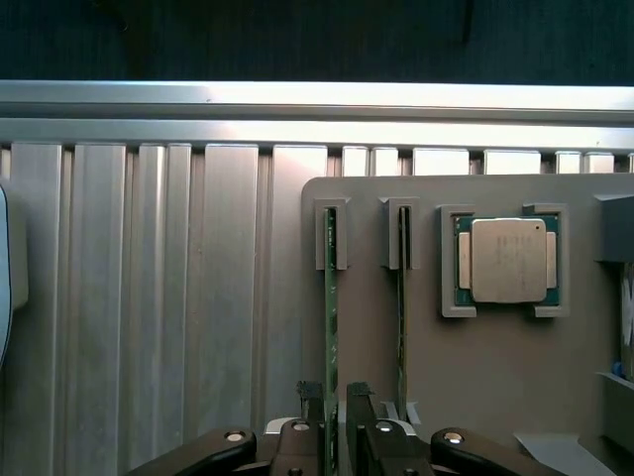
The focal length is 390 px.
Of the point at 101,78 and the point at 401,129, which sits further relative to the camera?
the point at 101,78

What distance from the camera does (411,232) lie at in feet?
0.626

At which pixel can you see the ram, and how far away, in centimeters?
(333, 327), 20.2 centimeters

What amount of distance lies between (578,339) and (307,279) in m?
0.151

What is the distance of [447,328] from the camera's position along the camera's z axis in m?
0.212

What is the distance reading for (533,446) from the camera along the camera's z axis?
0.203 meters

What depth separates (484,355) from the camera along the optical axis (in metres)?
0.211

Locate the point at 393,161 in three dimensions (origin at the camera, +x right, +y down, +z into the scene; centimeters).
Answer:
(4.4, -4.6, 22.2)

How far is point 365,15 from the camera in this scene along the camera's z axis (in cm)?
106.7

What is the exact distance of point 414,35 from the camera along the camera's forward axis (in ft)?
3.478

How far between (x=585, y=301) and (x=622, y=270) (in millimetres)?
24

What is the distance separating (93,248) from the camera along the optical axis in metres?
0.229

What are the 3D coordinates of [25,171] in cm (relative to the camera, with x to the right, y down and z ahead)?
(-17.5, -4.3, 23.2)

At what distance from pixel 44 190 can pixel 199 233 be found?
9.8cm

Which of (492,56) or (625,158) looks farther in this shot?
(492,56)

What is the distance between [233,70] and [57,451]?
1.039 metres

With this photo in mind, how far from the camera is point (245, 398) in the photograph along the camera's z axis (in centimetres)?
22.4
